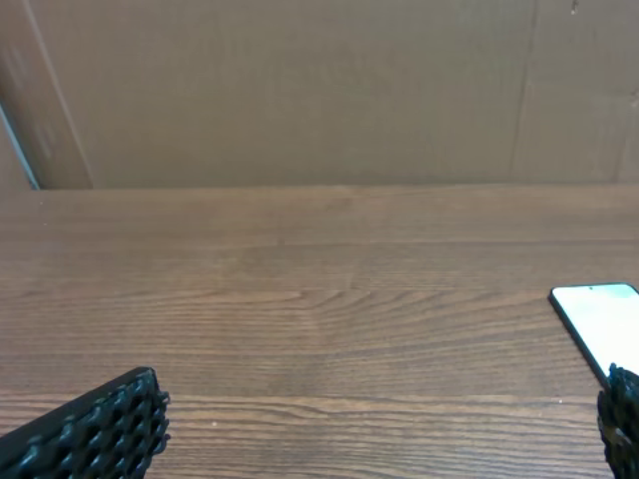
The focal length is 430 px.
Am I, at my fingertips, closer than 50 cm to the phone at 623,334? Yep
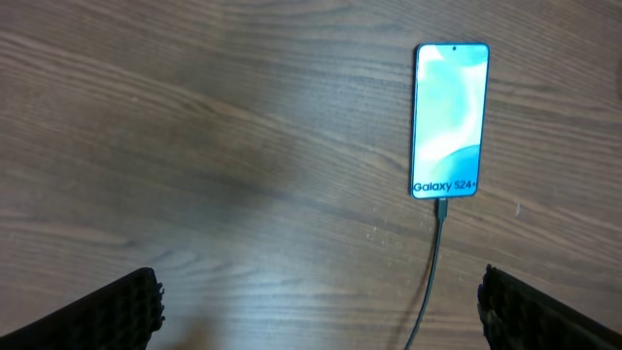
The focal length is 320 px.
Am I, at my fingertips, closer than 10 cm to the phone at 452,63? Nope
